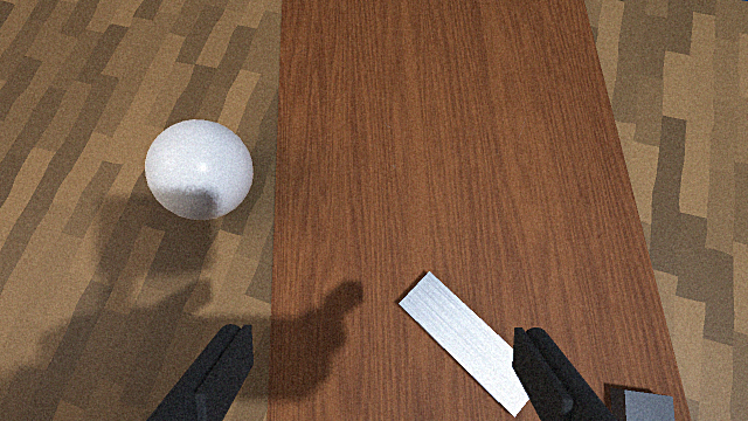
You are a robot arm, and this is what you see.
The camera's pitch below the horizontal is 72°.
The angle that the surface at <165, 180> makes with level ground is 38°.
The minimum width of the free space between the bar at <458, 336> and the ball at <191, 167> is 125 mm.
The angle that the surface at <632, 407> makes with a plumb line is 90°.
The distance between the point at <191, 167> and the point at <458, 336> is 194 mm.
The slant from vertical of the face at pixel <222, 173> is 38°.
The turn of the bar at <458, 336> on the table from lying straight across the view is 44°.
